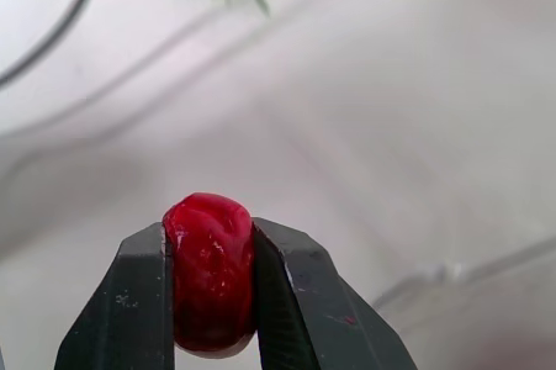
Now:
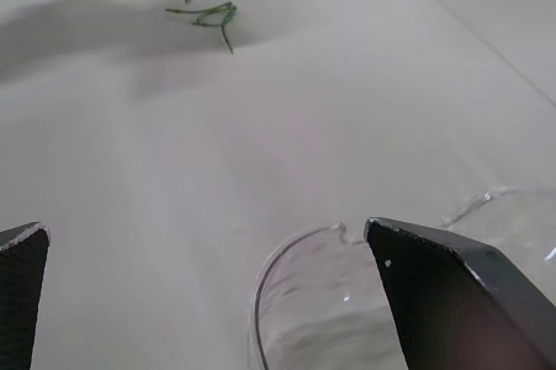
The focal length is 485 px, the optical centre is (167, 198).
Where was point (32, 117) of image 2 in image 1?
[66, 156]
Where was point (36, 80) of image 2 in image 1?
[62, 113]
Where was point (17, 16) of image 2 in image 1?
[30, 47]
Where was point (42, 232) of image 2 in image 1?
on the gripper
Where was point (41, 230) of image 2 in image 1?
on the gripper
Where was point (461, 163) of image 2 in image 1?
out of view
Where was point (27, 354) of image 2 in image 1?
on the gripper
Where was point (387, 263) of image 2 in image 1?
on the gripper
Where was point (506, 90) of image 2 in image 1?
out of view
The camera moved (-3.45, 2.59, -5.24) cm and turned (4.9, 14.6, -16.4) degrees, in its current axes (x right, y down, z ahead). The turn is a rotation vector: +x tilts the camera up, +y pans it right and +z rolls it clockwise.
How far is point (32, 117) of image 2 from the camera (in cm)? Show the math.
Same point in image 1: (66, 156)
Lens distortion: small
Without the rotation = (66, 156) rotated by (-4.9, -14.6, 16.4) degrees = (-59, 148)
Shift in x = -59 - 32 = -91 px
Pixels from centre = -59 - 167 = -226 px
Depth = (focal length * move right - pixels from centre * move ahead) / shift = (485 * (-3.45) - (-226) * (-5.24)) / (-91) = (-1673.25 - 1184.24) / (-91) = -2857.49 / (-91) = 31.4 cm
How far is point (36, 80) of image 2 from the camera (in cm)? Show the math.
Same point in image 1: (62, 113)
Lens distortion: small
Without the rotation = (62, 113) rotated by (-4.9, -14.6, 16.4) degrees = (-48, 103)
Shift in x = -48 - 36 = -84 px
Pixels from centre = -48 - 167 = -215 px
Depth = (focal length * move right - pixels from centre * move ahead) / shift = (485 * (-3.45) - (-215) * (-5.24)) / (-84) = (-1673.25 - 1126.6) / (-84) = -2799.85 / (-84) = 33.3 cm
